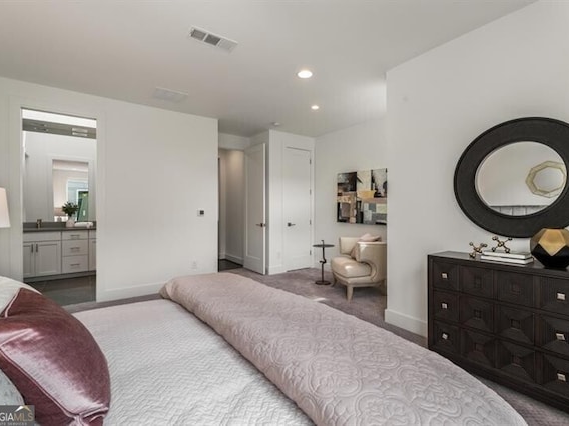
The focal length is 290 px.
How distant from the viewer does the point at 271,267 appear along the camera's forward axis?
17.3ft

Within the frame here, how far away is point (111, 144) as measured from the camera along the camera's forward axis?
12.6 ft

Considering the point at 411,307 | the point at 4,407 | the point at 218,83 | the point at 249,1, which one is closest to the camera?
the point at 4,407

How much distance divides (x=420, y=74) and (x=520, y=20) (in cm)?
78

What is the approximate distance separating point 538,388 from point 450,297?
671 millimetres

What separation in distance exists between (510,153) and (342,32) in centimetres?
160

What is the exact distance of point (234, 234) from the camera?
6.55m

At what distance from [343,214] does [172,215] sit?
2.80 m

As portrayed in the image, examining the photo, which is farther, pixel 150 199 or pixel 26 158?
pixel 26 158

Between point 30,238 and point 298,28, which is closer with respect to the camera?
point 298,28

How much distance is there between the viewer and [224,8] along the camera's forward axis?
6.89 feet

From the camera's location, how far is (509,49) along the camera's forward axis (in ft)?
7.01

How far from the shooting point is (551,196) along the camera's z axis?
193 centimetres

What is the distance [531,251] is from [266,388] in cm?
185

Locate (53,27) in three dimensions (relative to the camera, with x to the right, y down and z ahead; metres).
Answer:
(-1.80, -1.45, 2.34)

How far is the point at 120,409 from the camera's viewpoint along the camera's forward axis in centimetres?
87

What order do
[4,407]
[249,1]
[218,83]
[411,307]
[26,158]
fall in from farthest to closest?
1. [26,158]
2. [218,83]
3. [411,307]
4. [249,1]
5. [4,407]

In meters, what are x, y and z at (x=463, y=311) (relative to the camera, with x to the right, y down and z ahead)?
(1.29, 0.71, 2.08)

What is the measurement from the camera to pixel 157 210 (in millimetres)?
4174

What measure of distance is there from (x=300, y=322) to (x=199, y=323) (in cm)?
58

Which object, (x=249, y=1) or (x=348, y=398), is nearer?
(x=348, y=398)

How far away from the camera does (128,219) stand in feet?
13.0

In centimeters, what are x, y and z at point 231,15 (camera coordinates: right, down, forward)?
(-39, -146, 218)
